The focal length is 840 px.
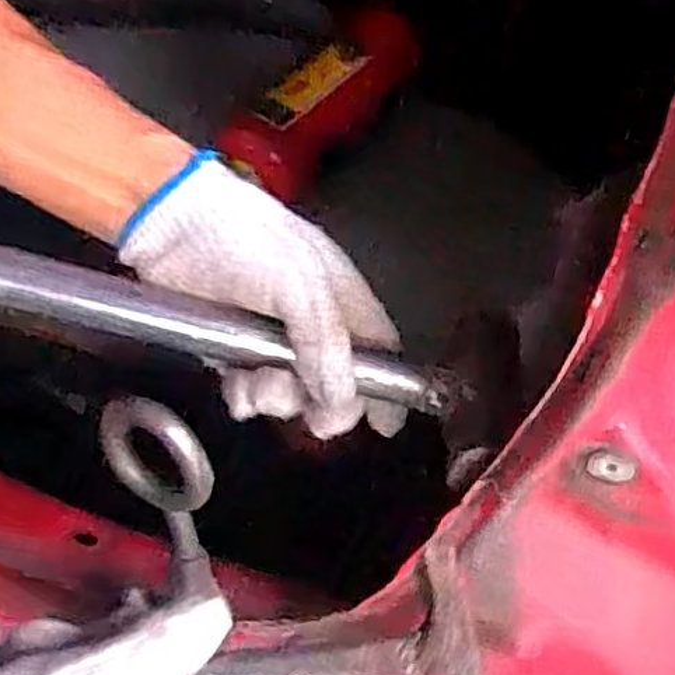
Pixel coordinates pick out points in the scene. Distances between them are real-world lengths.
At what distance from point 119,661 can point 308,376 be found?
15.7 cm

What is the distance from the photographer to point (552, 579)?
424mm

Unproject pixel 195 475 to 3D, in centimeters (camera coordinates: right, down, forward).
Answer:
(-7.0, 7.1, 42.8)

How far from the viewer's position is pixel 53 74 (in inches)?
16.10

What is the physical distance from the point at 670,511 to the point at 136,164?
300 mm

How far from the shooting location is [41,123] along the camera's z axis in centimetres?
40.9

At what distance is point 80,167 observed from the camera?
16.31 inches

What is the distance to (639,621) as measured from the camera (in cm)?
42.6

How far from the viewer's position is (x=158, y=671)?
12.22 inches

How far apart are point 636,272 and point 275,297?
6.46 inches

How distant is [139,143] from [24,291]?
0.09 m

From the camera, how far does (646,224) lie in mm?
314

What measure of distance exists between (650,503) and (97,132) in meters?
0.31

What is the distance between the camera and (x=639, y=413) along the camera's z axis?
1.226 feet

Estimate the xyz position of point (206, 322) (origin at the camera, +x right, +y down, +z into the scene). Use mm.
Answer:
(-61, -5, 418)

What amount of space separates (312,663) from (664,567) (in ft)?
0.65

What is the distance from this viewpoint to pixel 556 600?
0.43 meters

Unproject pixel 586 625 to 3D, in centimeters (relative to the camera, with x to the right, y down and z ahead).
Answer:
(13.6, 15.7, 43.1)
